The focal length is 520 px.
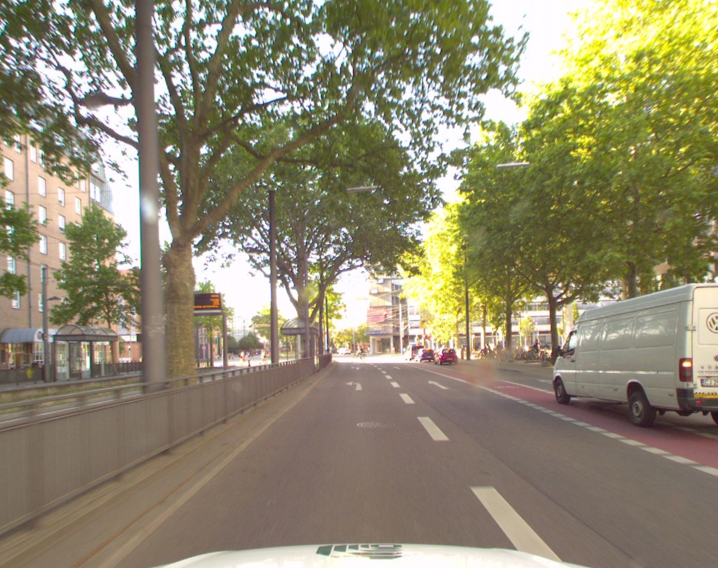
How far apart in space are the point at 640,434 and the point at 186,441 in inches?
302

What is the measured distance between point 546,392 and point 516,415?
6.33 m

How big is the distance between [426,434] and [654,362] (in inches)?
174

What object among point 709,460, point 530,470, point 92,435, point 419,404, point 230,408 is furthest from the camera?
point 419,404

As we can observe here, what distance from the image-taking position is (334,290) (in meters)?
59.0

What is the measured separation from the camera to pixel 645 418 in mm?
9743

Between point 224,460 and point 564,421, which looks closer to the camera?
point 224,460

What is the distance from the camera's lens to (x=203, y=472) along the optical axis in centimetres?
599

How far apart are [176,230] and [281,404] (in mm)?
5118

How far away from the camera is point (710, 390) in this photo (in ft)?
26.9

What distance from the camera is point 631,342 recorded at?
10.4 meters

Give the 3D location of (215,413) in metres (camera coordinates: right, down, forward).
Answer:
(-2.45, 2.18, 8.65)

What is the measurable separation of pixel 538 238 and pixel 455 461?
21.2m

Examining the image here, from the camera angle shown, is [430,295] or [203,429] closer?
[203,429]

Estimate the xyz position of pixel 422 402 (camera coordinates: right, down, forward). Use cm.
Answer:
(180, 334, 1460)

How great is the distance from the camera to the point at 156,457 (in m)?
6.35

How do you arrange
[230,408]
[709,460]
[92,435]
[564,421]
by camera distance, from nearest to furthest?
[92,435] → [709,460] → [230,408] → [564,421]

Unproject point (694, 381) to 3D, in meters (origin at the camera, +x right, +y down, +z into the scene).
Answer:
(5.42, 1.57, 8.39)

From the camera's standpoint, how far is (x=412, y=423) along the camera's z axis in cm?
1038

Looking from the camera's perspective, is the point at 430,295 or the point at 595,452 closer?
the point at 595,452

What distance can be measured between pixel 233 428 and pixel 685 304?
8.14 m

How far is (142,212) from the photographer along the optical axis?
23.1 feet

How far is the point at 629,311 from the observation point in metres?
10.8
